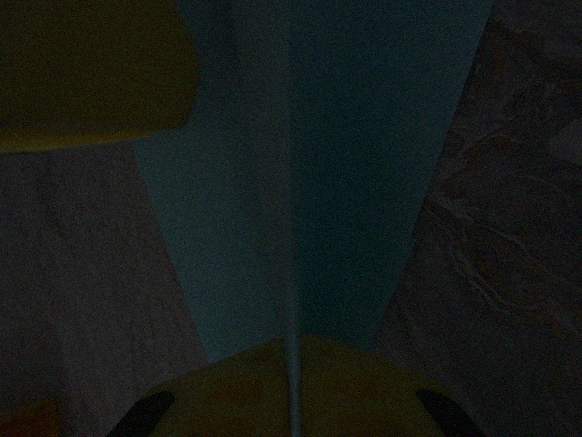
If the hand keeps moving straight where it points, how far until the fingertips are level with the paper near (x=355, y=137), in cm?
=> About 2.3 centimetres.
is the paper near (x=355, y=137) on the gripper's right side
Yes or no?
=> Yes.
